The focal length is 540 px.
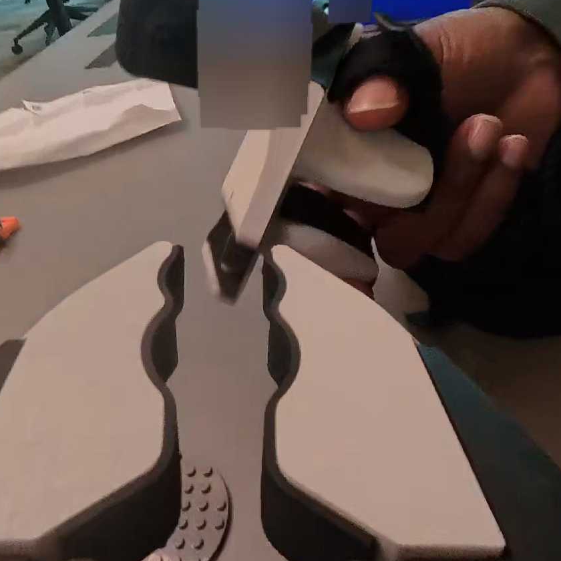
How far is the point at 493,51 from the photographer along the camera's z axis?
0.755ft

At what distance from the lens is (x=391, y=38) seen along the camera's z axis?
0.554 ft

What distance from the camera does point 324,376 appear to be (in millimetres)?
88

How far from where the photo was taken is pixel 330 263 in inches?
7.52

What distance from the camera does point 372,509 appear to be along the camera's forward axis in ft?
0.222

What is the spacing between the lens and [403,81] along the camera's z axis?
0.169 meters

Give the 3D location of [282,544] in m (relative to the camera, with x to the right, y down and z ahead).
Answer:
(0.000, 0.037, 0.074)

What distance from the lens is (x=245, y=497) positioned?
0.235m

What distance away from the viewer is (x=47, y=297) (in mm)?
361

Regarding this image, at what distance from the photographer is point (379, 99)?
0.538 ft
